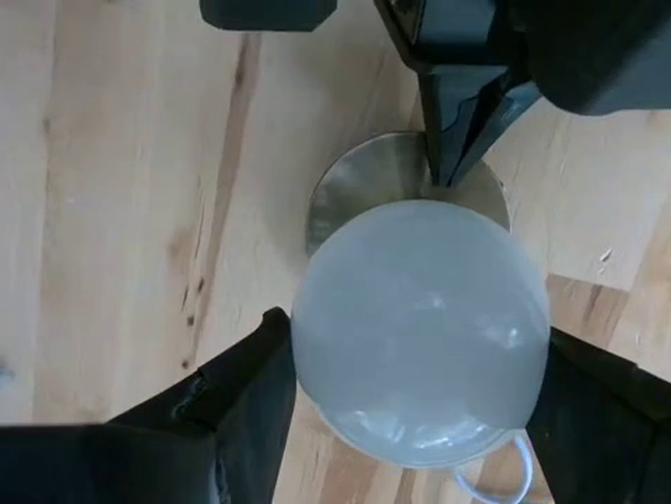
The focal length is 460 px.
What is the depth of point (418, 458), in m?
0.091
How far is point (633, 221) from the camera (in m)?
0.226
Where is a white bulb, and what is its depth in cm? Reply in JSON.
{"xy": [420, 312], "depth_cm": 8.8}
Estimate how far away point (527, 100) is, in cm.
16.2
